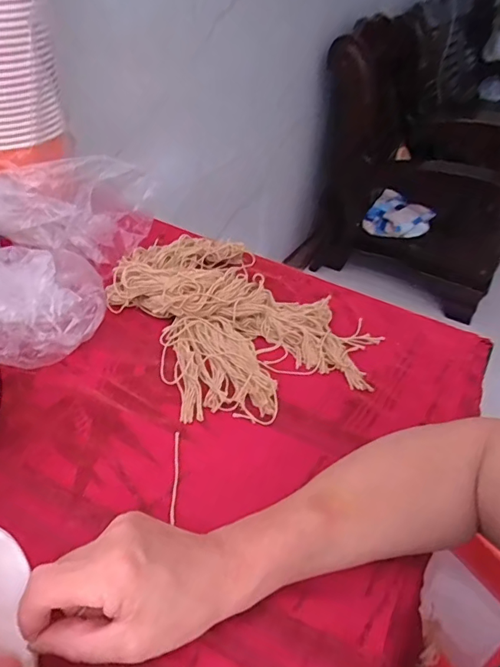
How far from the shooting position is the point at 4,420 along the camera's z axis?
420 millimetres

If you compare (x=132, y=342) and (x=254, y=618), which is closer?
(x=254, y=618)

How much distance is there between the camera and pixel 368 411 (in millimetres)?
459

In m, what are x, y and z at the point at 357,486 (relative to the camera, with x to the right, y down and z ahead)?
(0.076, 0.109, 0.338)

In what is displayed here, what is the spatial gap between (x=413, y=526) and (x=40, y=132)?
577mm

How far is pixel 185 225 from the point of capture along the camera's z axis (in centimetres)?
237.3

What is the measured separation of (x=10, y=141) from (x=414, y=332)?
53.2 cm

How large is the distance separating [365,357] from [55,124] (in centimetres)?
46.9

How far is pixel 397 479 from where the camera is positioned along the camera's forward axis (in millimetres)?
336

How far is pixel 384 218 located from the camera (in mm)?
1815

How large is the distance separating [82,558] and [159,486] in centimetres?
11.8

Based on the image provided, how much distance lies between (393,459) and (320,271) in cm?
184.3

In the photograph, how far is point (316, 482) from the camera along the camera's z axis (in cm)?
34.1

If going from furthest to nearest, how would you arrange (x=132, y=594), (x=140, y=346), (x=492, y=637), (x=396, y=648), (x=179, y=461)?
(x=492, y=637), (x=140, y=346), (x=179, y=461), (x=396, y=648), (x=132, y=594)

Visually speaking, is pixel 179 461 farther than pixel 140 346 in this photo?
No

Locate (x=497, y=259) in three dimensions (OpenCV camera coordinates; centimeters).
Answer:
(106.8, -31.9, 204.2)

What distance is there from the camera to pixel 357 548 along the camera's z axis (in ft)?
1.04

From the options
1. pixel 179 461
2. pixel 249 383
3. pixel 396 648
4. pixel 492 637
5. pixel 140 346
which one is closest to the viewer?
pixel 396 648

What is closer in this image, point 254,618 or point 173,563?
point 173,563

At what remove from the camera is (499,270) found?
1.89 m

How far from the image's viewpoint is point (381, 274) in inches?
77.39

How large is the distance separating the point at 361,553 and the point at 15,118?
580 millimetres

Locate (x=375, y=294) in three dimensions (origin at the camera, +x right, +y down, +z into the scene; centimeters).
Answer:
(53.5, -16.8, 202.5)
